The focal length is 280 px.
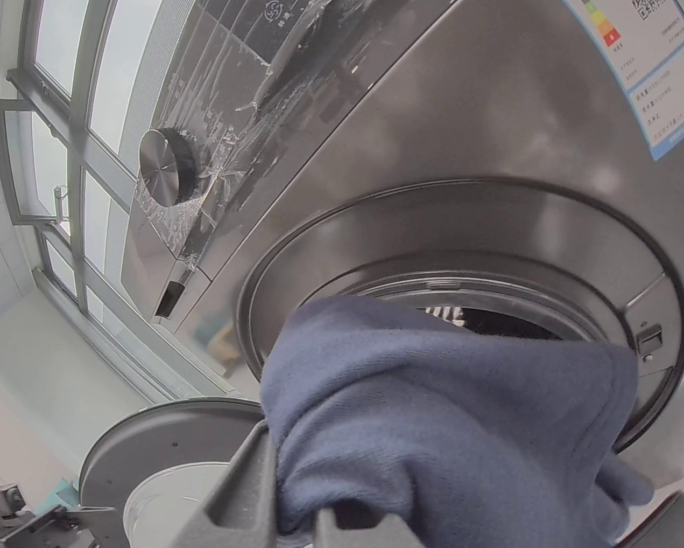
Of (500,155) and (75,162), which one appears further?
(75,162)

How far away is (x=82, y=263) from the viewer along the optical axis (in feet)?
6.45

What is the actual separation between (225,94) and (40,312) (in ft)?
14.40

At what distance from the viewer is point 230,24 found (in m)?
0.11

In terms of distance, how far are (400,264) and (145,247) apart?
0.26 m

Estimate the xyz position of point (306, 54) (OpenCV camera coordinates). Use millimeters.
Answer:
(-13, -104, 110)

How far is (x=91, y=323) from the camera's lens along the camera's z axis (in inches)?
106.23

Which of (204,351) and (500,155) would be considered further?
(204,351)

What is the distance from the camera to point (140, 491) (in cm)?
25.5

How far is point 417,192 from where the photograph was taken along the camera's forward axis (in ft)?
0.49

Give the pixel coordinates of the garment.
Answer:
(459, 444)

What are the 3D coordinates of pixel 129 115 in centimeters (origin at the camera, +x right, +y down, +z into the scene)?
(-99.7, -79.0, 98.9)

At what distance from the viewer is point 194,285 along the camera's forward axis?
0.26 meters

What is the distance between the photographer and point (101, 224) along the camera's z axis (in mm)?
1538

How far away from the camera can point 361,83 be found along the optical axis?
0.12 m

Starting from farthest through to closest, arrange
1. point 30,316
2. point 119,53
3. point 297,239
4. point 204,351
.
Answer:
point 30,316 → point 119,53 → point 204,351 → point 297,239

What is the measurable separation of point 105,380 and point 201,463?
3.75 m

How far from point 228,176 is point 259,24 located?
93mm
